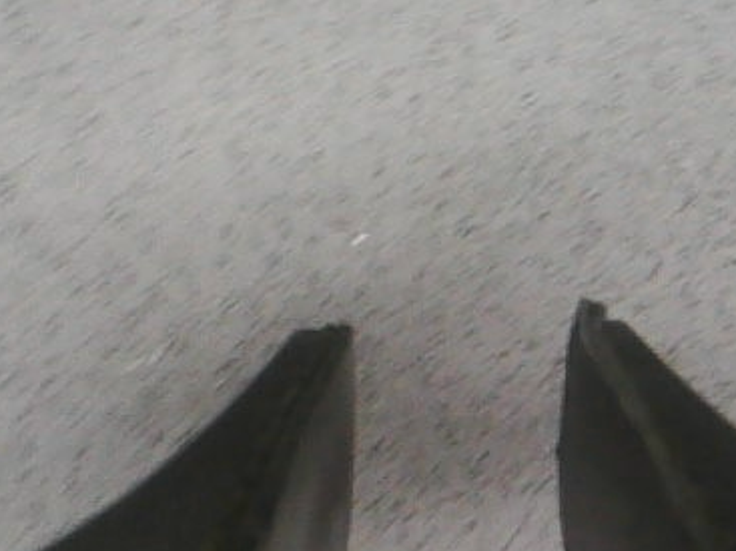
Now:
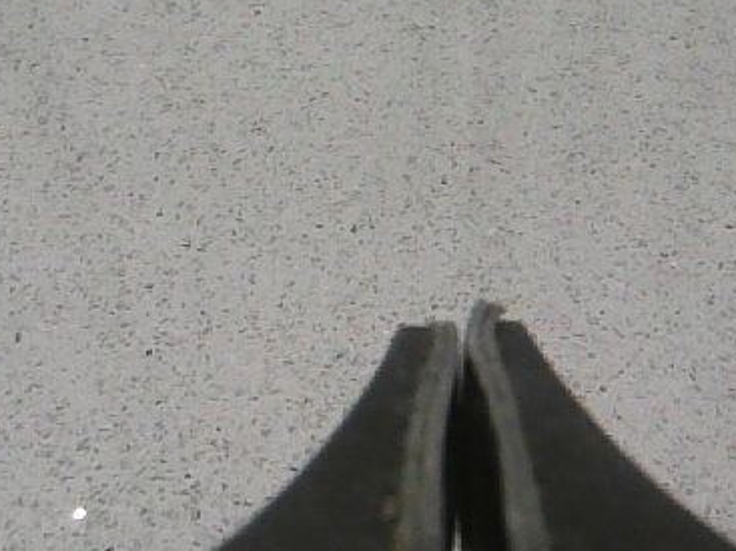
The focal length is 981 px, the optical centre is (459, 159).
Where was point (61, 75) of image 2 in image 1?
out of view
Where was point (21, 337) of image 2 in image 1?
out of view
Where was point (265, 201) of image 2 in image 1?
[27, 320]
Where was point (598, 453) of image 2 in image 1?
on the gripper
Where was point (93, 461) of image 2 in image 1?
out of view
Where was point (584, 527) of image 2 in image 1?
on the gripper
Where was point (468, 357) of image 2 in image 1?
on the gripper
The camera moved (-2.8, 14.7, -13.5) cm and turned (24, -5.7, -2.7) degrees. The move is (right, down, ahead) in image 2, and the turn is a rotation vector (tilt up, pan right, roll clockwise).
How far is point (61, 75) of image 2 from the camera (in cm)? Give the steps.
In image 1: out of view, so can't triangulate
Depth by eye ≈ 45.5 cm
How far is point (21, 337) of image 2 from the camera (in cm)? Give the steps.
In image 1: out of view, so can't triangulate
Depth by eye ≈ 35.7 cm
